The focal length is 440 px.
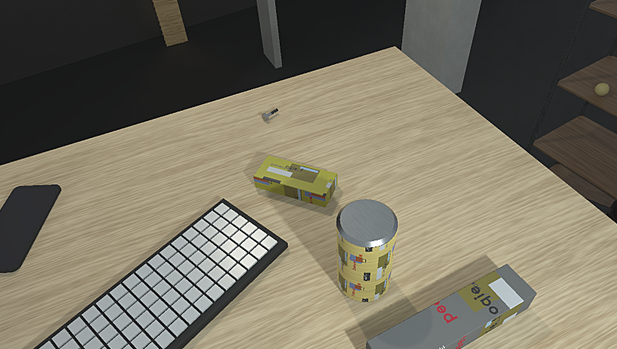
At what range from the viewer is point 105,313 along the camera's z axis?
529 mm

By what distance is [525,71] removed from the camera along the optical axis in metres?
2.495

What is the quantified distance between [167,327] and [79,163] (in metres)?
0.378

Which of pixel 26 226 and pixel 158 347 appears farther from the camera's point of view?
pixel 26 226

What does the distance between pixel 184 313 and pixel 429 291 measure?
0.297m

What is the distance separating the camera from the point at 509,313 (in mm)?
494

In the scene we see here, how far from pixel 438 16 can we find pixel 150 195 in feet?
5.963

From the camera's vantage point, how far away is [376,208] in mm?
484

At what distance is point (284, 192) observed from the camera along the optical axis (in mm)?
662

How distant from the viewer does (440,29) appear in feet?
6.903

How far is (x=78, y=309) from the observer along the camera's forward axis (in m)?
0.553

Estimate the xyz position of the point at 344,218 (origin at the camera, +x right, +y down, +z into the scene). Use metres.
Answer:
(0.039, 0.048, 0.476)

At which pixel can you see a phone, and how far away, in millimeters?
(21,223), 648 millimeters

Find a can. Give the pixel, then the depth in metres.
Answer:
[365,249], 0.456 metres

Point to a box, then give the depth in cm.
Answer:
(296,181), 65.4 cm

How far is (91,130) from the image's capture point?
91.66 inches

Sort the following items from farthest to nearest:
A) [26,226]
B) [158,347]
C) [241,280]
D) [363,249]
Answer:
[26,226], [241,280], [158,347], [363,249]

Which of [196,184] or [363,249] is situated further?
[196,184]

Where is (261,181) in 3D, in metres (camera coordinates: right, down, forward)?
(-0.071, 0.010, 0.667)

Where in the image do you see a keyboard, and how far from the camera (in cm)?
[174, 288], 55.1 cm

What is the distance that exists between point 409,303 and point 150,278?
0.323 m
